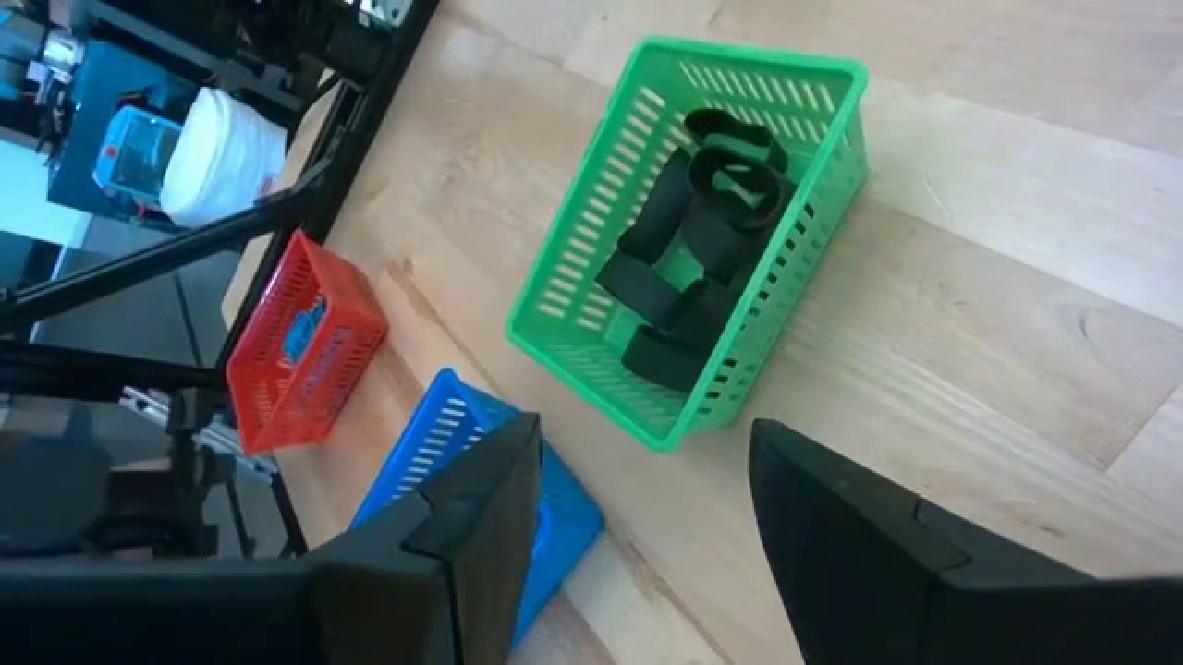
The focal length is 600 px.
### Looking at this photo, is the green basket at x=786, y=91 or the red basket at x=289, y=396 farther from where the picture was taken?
red basket

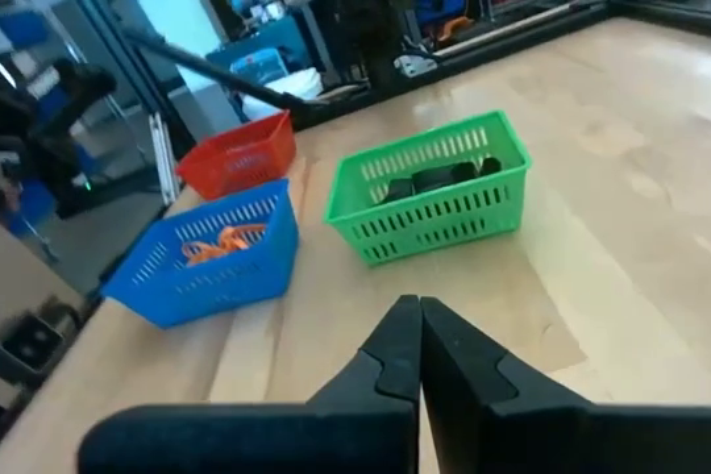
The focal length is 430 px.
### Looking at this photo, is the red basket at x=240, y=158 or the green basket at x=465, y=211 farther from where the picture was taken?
red basket

